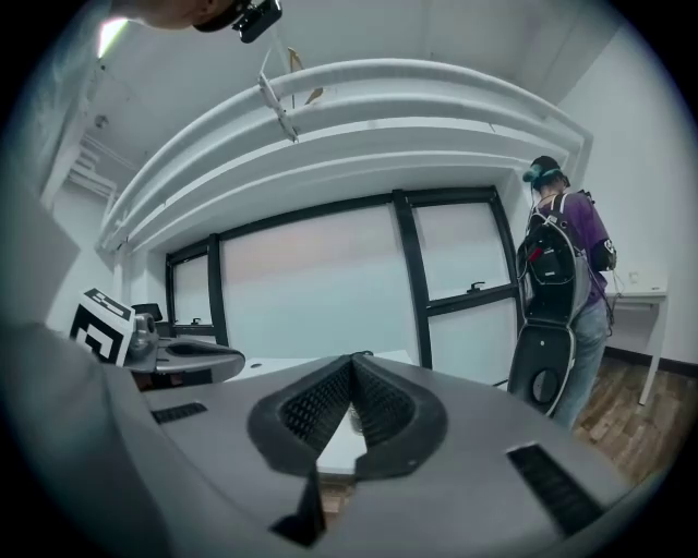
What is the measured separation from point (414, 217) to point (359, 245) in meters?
0.494

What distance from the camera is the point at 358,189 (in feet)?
3.661

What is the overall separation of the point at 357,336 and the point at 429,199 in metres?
1.194

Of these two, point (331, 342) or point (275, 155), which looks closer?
point (275, 155)

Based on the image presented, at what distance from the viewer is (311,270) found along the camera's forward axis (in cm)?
125.6

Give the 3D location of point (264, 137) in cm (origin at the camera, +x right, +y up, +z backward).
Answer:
(-50.5, 80.0, -72.1)

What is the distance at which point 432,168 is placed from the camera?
91.8 centimetres

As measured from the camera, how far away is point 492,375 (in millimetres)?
1049

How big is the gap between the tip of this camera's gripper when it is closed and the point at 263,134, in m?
1.149

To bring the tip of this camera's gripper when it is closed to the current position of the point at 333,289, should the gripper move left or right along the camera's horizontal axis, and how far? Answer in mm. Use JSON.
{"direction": "left", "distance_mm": 133}

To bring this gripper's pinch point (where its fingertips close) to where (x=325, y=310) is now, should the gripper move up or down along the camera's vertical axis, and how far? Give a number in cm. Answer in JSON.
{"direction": "down", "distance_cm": 21.0}

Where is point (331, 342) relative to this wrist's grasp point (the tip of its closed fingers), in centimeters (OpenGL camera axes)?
(-15.2, -46.6, -110.3)

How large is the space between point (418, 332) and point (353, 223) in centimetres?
95.4

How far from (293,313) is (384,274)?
76.9 cm

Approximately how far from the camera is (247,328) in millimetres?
1277

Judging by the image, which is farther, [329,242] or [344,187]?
[329,242]

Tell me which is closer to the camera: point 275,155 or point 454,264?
point 275,155

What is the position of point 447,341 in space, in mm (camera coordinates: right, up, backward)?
(738, -509, -1111)

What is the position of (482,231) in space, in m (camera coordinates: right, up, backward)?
(1.102, 0.371, -1.147)

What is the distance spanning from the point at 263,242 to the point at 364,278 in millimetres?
918

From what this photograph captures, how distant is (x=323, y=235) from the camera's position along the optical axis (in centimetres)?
126.6

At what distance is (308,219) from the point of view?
1285mm

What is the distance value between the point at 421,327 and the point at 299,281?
982mm

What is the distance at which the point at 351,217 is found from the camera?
125.6 centimetres

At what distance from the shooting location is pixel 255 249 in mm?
1311
